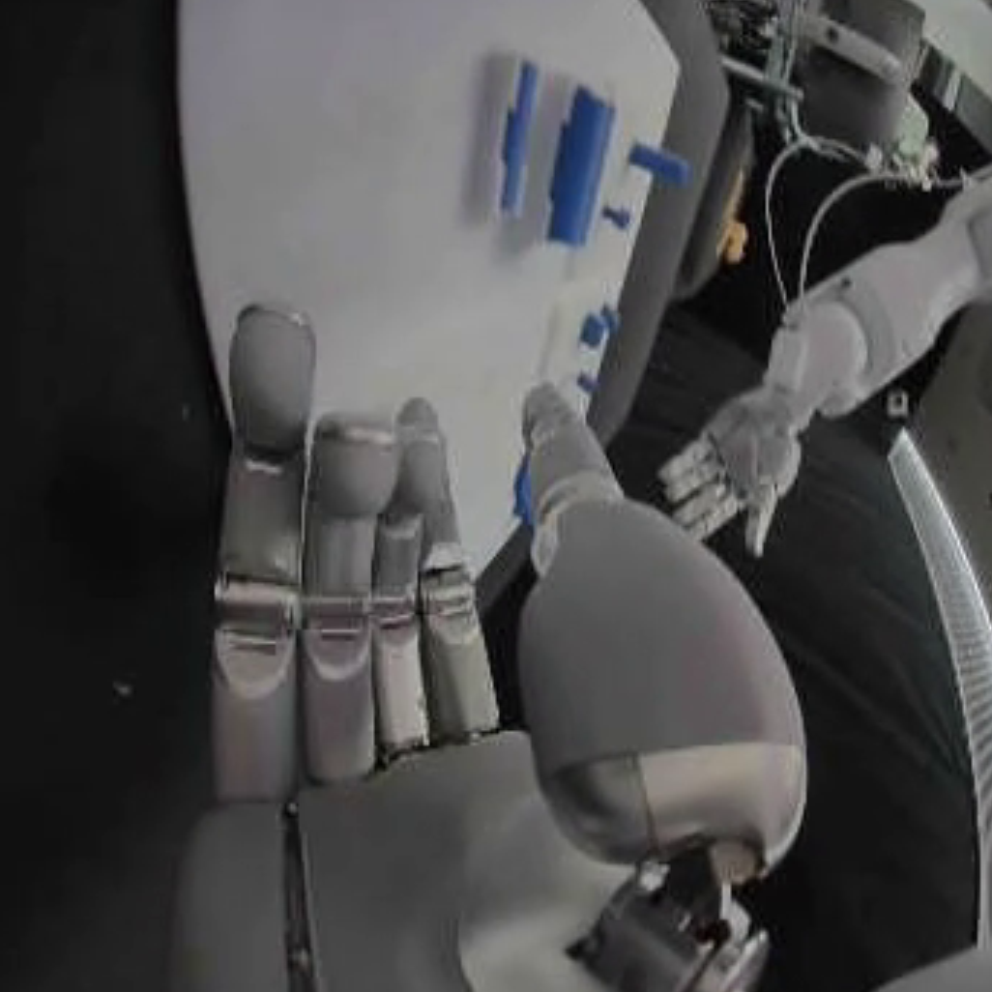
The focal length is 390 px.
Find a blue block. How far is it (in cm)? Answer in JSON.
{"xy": [581, 149], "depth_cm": 14.4}
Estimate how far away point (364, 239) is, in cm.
11.5
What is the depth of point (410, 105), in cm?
10.0
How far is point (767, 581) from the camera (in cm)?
110.5
